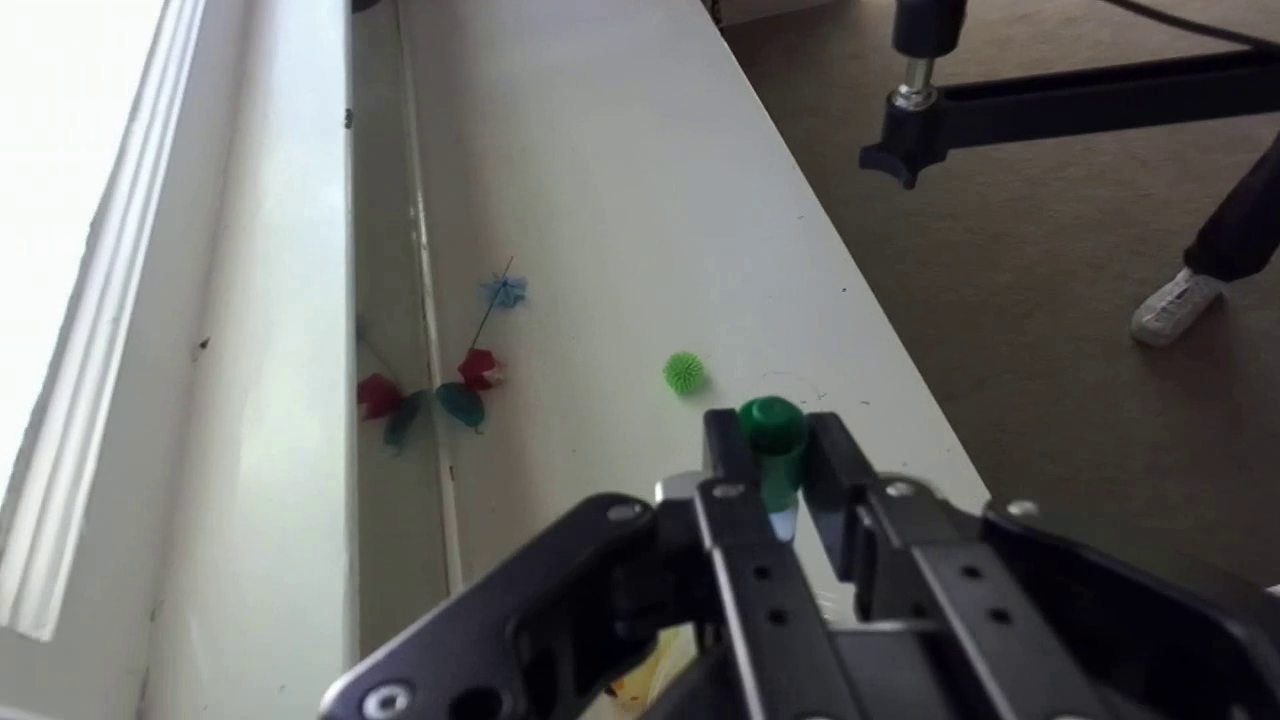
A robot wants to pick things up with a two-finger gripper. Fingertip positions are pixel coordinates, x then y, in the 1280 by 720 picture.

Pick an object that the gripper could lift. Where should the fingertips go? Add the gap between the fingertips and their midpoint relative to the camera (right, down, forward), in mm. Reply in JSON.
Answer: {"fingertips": [[654, 380], [713, 374]], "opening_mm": 55, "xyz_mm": [37, 12, 692]}

